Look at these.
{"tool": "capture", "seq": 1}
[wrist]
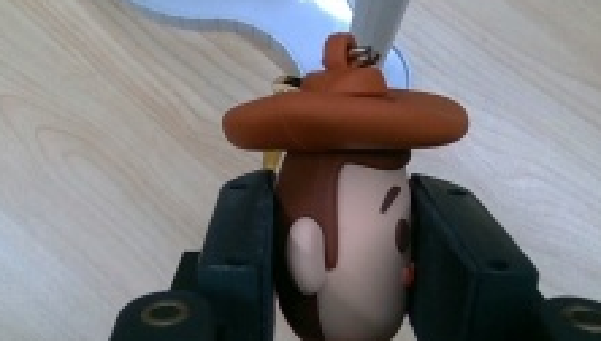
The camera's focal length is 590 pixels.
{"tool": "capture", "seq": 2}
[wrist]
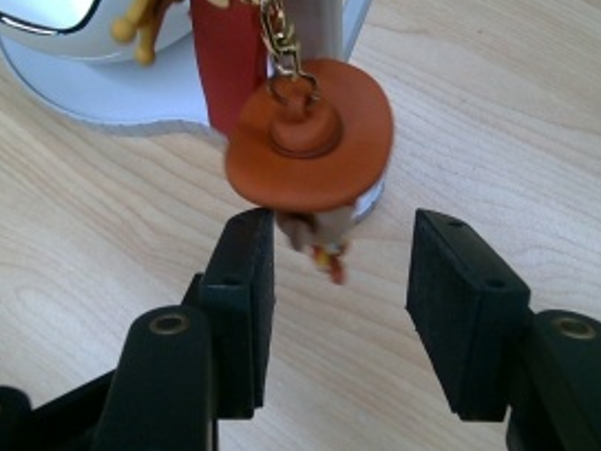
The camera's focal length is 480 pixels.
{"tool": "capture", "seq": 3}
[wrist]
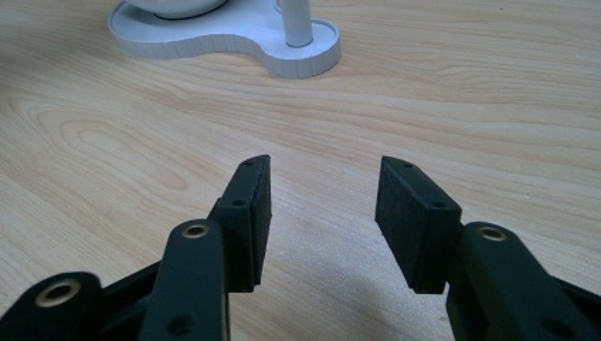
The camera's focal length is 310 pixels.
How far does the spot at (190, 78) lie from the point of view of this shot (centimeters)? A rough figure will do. 23 centimeters
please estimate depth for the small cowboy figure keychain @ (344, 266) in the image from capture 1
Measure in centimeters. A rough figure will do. 9 centimeters
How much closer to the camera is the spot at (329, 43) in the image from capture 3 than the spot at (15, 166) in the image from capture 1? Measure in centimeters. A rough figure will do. 11 centimeters
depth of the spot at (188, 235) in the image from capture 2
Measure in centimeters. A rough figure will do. 24 centimeters
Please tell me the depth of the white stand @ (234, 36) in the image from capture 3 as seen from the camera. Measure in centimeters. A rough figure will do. 24 centimeters
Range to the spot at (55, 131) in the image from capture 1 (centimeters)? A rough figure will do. 33 centimeters
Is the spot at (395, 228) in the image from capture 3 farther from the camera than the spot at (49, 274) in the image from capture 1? no
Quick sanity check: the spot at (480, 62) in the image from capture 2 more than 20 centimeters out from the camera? yes
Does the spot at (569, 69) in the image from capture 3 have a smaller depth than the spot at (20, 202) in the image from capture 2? yes
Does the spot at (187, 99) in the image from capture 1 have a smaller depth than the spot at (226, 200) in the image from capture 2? no
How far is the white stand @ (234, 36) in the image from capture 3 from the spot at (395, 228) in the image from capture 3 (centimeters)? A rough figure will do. 21 centimeters
